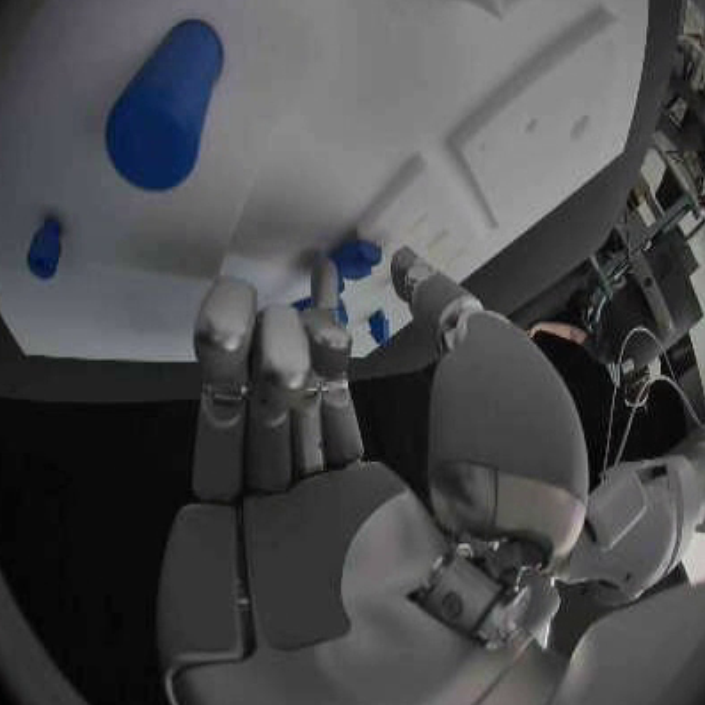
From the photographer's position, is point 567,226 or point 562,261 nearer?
point 567,226

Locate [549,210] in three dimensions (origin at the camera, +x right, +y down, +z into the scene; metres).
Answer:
(0.194, -0.109, 0.167)

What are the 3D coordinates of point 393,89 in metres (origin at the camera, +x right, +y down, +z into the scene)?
(0.015, -0.079, 0.066)

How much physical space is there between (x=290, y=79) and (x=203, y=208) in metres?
0.055

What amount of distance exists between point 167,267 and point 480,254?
0.805 feet

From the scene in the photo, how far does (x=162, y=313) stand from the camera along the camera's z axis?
127 mm

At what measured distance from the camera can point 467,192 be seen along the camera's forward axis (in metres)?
0.123

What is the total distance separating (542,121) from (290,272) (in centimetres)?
16.8

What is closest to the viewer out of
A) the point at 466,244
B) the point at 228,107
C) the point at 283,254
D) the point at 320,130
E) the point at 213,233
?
the point at 228,107

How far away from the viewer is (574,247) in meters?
0.300

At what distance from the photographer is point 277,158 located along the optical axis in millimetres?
78

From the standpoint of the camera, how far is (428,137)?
0.290ft

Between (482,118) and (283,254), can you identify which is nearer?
(482,118)

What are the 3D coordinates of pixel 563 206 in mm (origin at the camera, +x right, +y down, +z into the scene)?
(231, -123, 176)

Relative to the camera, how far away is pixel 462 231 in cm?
15.5

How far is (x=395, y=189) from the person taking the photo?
0.107 metres

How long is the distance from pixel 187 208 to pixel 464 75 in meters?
0.123

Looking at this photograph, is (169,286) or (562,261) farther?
(562,261)

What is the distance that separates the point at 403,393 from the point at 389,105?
3.822 feet

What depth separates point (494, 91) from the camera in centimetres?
6.9

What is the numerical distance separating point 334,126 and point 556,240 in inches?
13.71

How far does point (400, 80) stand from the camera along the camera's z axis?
0.064 metres

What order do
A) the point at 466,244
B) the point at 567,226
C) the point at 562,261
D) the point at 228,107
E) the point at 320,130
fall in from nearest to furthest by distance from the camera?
the point at 228,107
the point at 320,130
the point at 466,244
the point at 567,226
the point at 562,261
